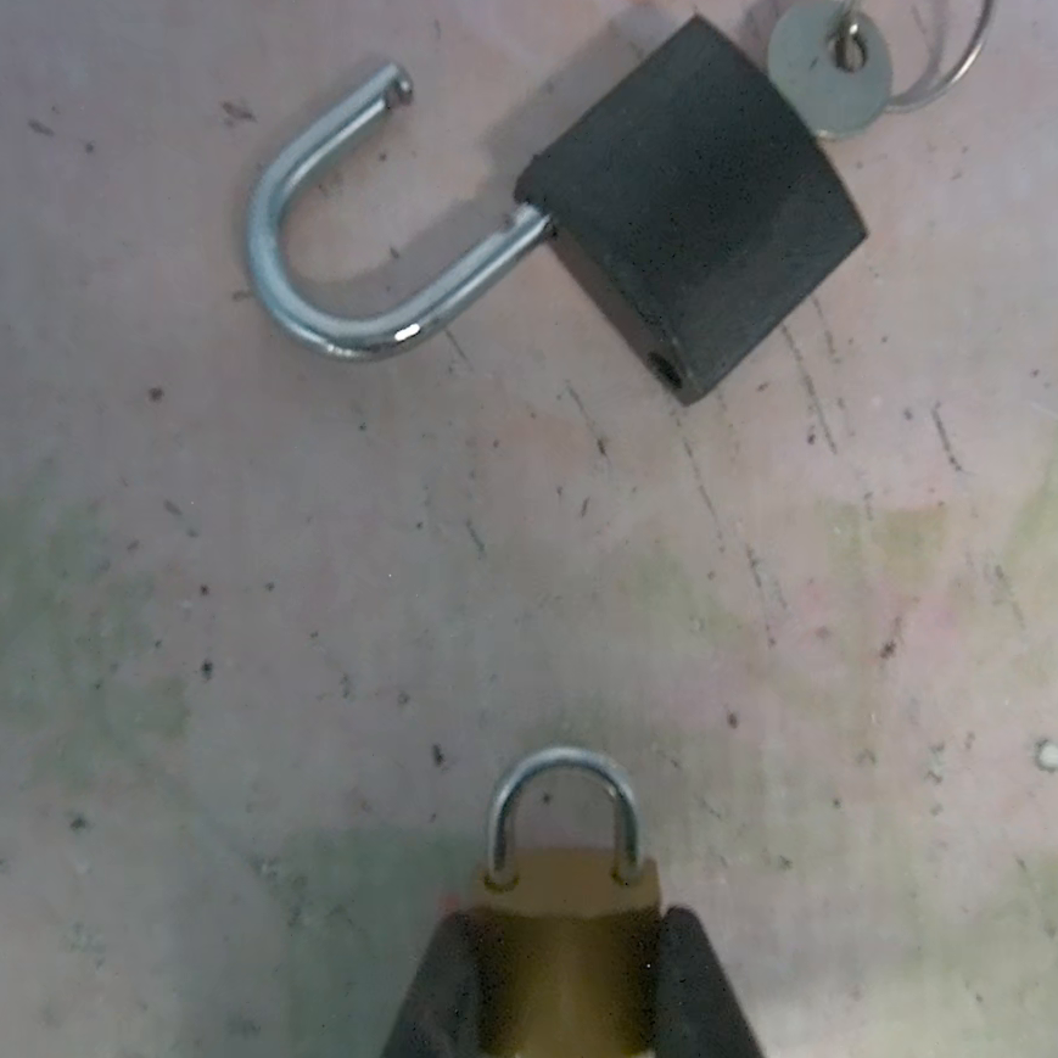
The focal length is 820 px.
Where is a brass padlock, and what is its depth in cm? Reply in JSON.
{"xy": [563, 917], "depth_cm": 8.6}
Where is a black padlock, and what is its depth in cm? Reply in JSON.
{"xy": [693, 202], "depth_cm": 9.2}
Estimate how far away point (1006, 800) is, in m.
0.114
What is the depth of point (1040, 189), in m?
0.114
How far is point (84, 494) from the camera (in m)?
0.093
